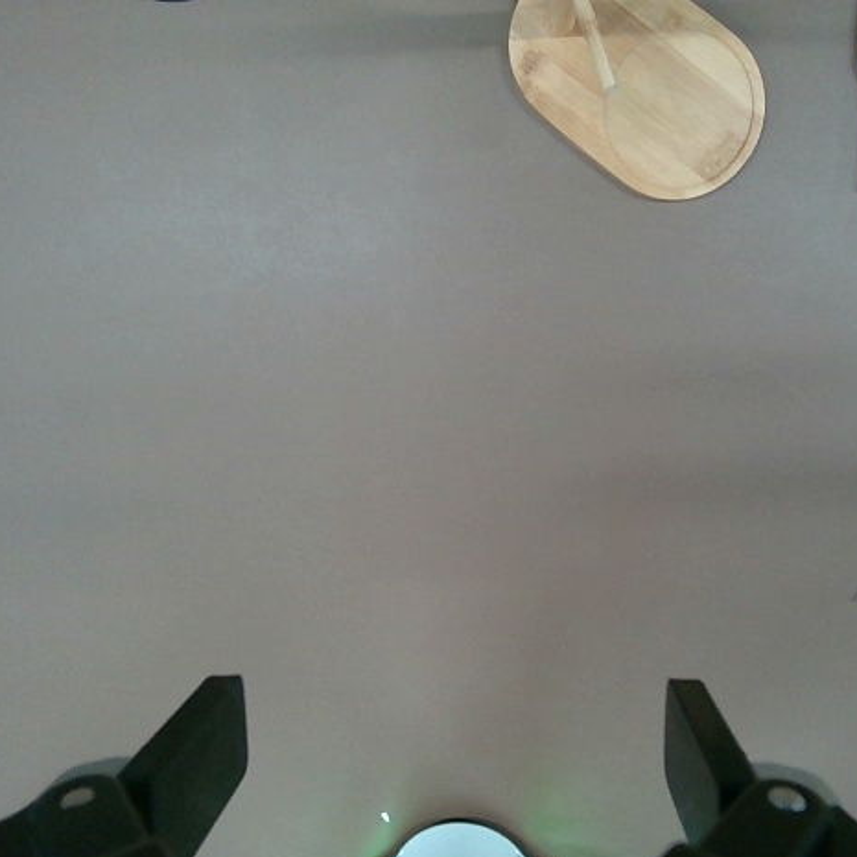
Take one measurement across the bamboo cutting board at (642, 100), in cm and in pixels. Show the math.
True size ≈ 18.8 cm
Endpoints: (528, 100), (763, 100)
Size in the image = 763 - 528 = 235 px
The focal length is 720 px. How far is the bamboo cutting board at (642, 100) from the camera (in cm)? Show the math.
Depth = focal length · true size / size in the image = 720 · 18.8 / 235 = 57.6 cm
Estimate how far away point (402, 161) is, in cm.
58.9
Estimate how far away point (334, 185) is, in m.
0.594
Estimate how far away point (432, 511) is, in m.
0.657
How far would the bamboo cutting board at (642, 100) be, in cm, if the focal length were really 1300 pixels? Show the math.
Depth = focal length · true size / size in the image = 1300 · 18.8 / 235 = 104.0 cm
